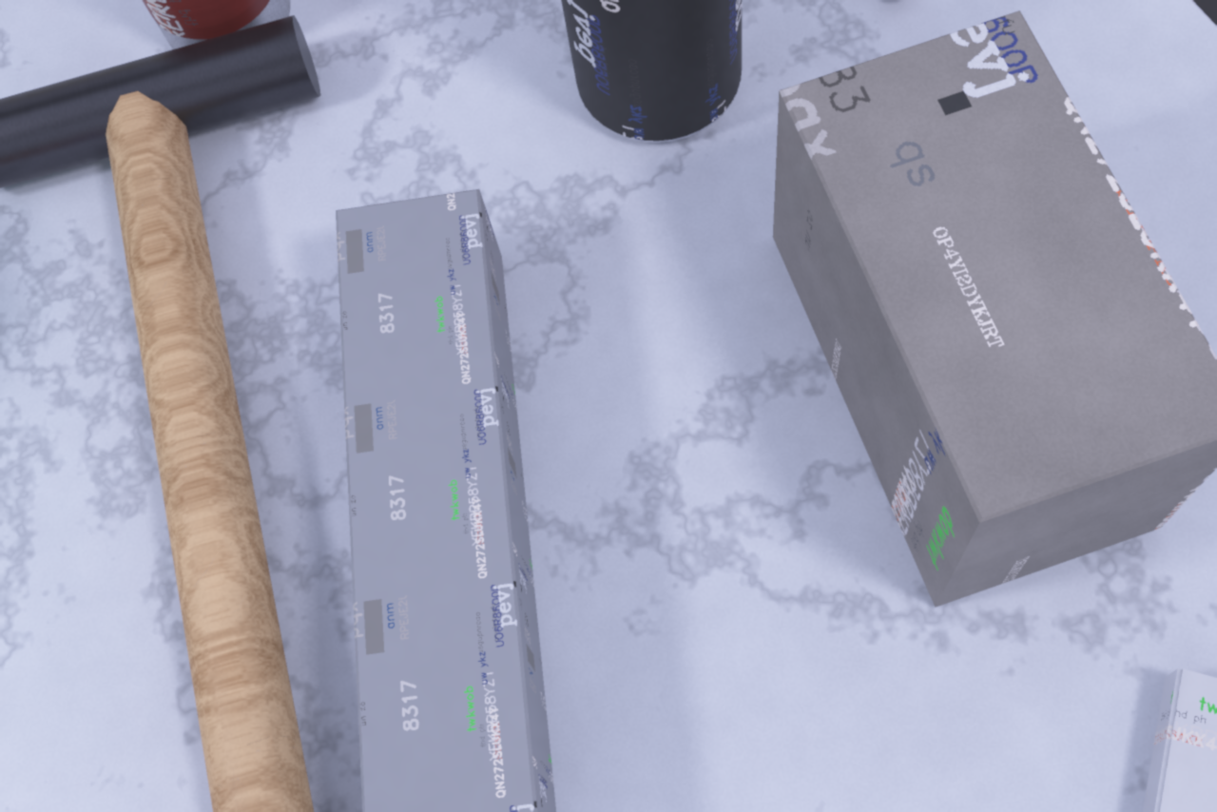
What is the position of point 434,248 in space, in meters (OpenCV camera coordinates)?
(-0.048, -0.044, 0.382)

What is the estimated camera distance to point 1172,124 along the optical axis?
0.423m

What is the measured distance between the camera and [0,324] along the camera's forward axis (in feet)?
1.421

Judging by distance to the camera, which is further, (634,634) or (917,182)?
(634,634)

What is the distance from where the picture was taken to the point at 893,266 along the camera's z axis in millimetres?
328

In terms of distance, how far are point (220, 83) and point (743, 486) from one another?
0.678 feet

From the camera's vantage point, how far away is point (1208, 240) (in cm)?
40.8

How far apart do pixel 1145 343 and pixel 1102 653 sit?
0.310ft

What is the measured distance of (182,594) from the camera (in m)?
0.372

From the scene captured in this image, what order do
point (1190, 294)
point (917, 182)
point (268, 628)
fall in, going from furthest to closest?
point (1190, 294) → point (268, 628) → point (917, 182)

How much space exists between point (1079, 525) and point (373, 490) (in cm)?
17.7

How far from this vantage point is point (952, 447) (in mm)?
309

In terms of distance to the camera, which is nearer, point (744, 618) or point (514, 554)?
point (514, 554)

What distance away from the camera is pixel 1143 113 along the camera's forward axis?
42.6 cm

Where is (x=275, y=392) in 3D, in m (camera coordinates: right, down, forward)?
(-0.100, -0.004, 0.416)

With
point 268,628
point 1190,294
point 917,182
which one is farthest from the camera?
point 1190,294

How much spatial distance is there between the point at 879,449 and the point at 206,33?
25.4cm

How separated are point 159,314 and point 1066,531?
257 mm

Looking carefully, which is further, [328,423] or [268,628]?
[328,423]

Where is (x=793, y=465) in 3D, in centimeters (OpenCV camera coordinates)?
(5.3, 1.7, 39.2)

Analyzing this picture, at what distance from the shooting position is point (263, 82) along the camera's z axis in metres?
0.435

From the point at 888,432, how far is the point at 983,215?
0.202 ft

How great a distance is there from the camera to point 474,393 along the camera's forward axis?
1.196 ft
